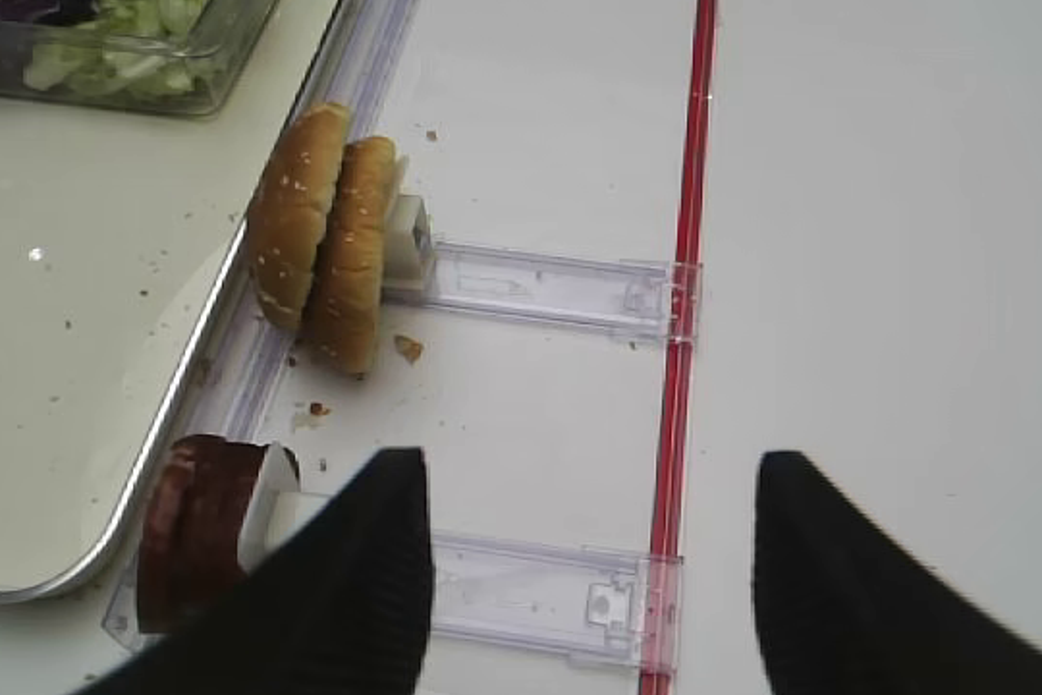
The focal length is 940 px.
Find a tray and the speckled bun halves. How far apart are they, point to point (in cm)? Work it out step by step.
Tray: at (87, 560), depth ≈ 31.3 cm
Speckled bun halves: at (336, 236), depth ≈ 32.5 cm
Offset across the image ≈ 13.3 cm
Depth offset = 32.5 − 31.3 = 1.2 cm
Straight-line distance = √(offset across the image² + depth offset²) = √(13.3² + 1.2²) = 13.4 cm
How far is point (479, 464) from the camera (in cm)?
35.6
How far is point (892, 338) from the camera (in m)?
0.398
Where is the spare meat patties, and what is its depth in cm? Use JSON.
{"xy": [193, 528], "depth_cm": 28.2}
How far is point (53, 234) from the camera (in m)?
0.408
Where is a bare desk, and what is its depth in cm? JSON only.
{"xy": [936, 215], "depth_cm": 43.9}
